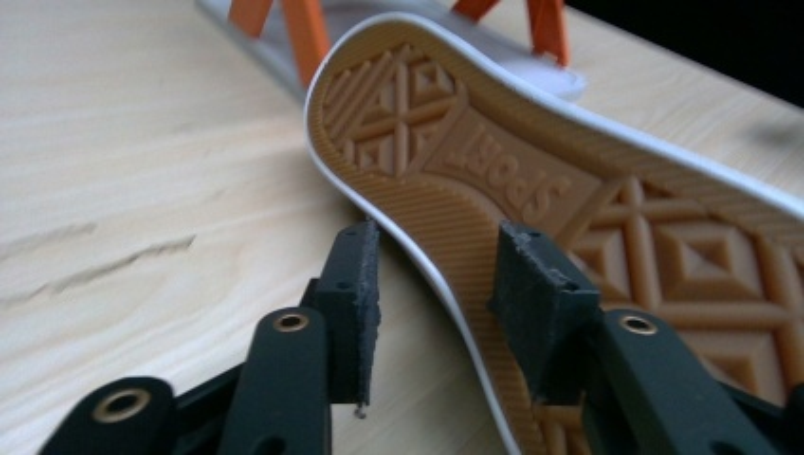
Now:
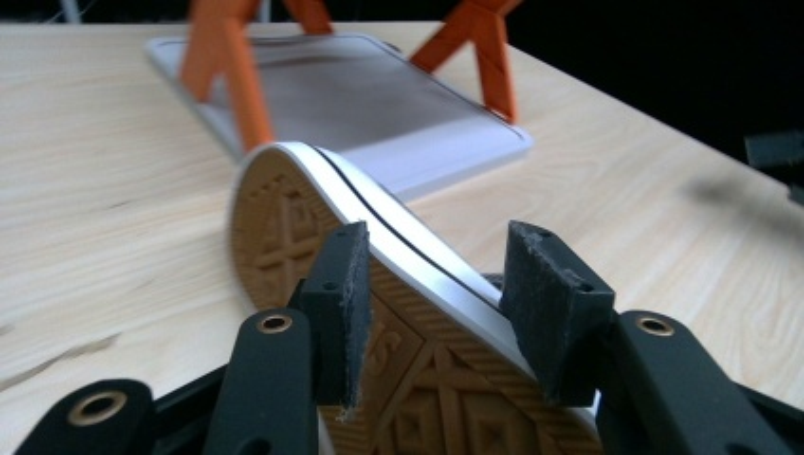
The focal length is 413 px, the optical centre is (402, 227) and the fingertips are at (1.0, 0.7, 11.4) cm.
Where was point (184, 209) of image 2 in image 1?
[246, 132]
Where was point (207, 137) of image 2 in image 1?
[260, 72]
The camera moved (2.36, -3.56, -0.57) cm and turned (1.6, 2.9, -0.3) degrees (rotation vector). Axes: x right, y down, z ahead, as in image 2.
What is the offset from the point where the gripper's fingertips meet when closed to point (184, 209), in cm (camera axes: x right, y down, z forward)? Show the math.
Same point in image 1: (246, 132)
Lens distortion: small
Corrected for the turn = (246, 132) rotated by (-1.6, -2.9, 0.3) degrees = (223, 141)
Parallax in y = 141 - 209 = -68 px
Pixels from centre = 141 - 227 = -86 px
Depth = (focal length * move down - pixels from centre * move ahead) / parallax = (413 * (-3.56) - (-86) * (-0.57)) / (-68) = (-1470.28 - 49.02) / (-68) = -1519.3 / (-68) = 22.3 cm
Right of the camera = (x - centre x) * depth / focal length = (184 - 402) * 22.3 / 413 = -11.8 cm
Down from the camera = (y - centre y) * depth / focal length = (209 - 227) * 22.3 / 413 = -1.0 cm
From the fingertips = (right, down, depth) - fingertips = (-11.8, -1.0, 22.3) - (1.0, 0.7, 11.4) = (-12.8, -1.7, 10.9) cm
Is that point where the fingertips would close? no
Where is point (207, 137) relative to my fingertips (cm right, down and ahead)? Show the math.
Same point in image 1: (260, 72)
Lens distortion: small
Corrected for the turn = (260, 72) rotated by (-1.6, -2.9, 0.3) degrees = (239, 81)
Parallax in y = 81 - 137 = -56 px
Pixels from centre = 81 - 227 = -146 px
Depth = (focal length * move down - pixels from centre * move ahead) / parallax = (413 * (-3.56) - (-146) * (-0.57)) / (-56) = (-1470.28 - 83.22) / (-56) = -1553.5 / (-56) = 27.7 cm
Right of the camera = (x - centre x) * depth / focal length = (207 - 402) * 27.7 / 413 = -13.1 cm
Down from the camera = (y - centre y) * depth / focal length = (137 - 227) * 27.7 / 413 = -6.0 cm
From the fingertips = (right, down, depth) - fingertips = (-13.1, -6.0, 27.7) - (1.0, 0.7, 11.4) = (-14.1, -6.7, 16.3) cm
Is that point where the fingertips would close? no
